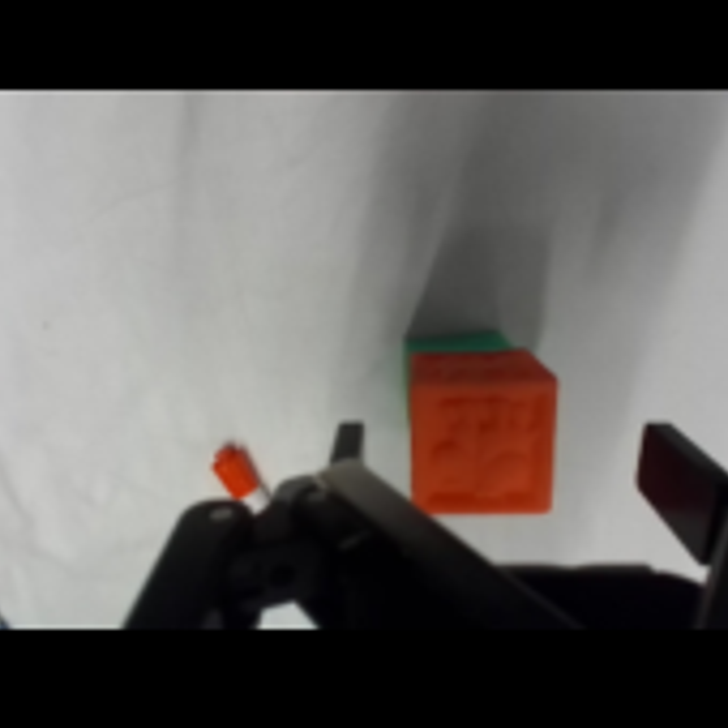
[request] Checking: how far is the green cube at x=456, y=340 from my camera right now (mm)?
[reply] 276
[request] Which is closest to the camera between pixel x=657, y=194 and the red cube at x=481, y=434?
[reply] red cube at x=481, y=434
[request] I'd like to know which is nearer the camera: pixel x=528, y=177 or pixel x=494, y=490.
[reply] pixel x=494, y=490
